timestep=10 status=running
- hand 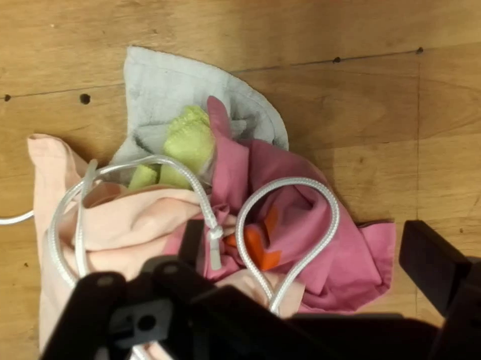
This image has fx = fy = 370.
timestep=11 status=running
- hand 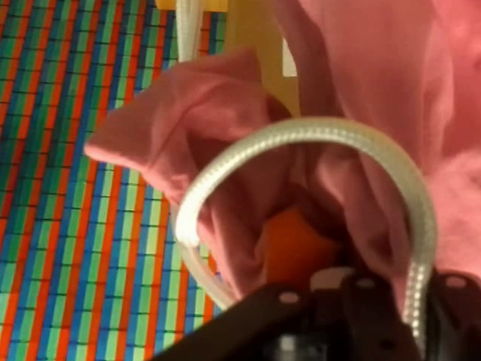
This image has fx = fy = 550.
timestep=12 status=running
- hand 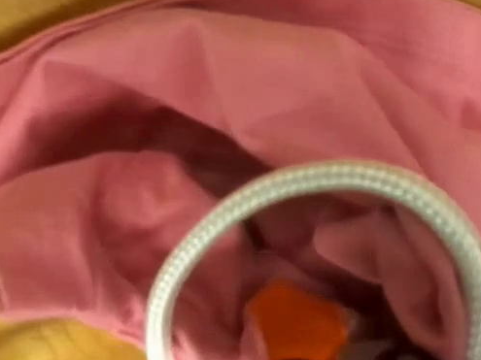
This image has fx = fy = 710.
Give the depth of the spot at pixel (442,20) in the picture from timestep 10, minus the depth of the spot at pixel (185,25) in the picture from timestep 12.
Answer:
0.120 meters
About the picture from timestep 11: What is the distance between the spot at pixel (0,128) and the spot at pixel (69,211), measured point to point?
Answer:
~0.183 meters
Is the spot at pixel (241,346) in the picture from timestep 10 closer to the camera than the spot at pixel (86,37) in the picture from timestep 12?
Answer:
Yes
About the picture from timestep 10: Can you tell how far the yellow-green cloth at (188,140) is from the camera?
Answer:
~0.278 meters
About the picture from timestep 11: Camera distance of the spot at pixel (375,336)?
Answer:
~0.098 meters
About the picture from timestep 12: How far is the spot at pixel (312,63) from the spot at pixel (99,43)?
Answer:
~0.055 meters
